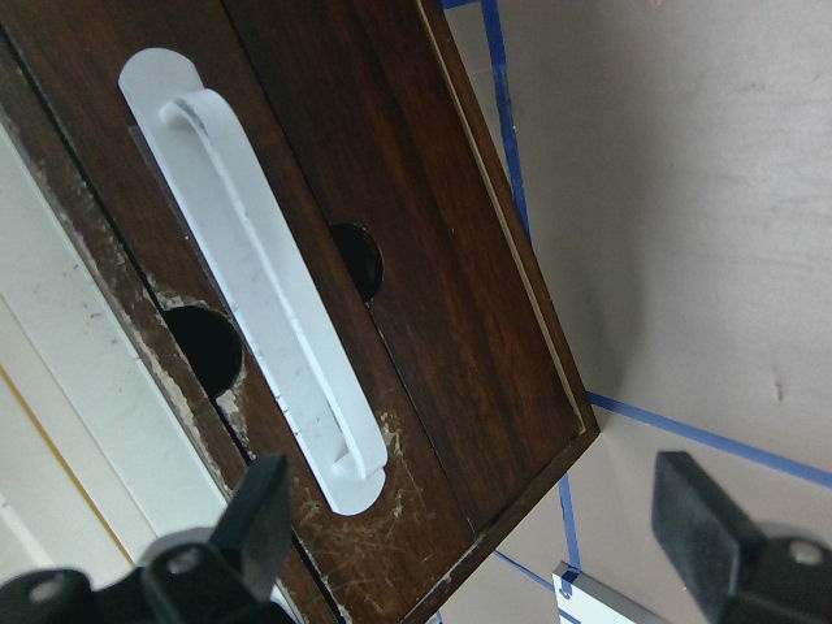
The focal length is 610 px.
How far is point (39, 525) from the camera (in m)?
0.205
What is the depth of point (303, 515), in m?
0.256
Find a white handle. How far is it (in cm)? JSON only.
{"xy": [265, 325], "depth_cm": 23.5}
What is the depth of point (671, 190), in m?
0.270
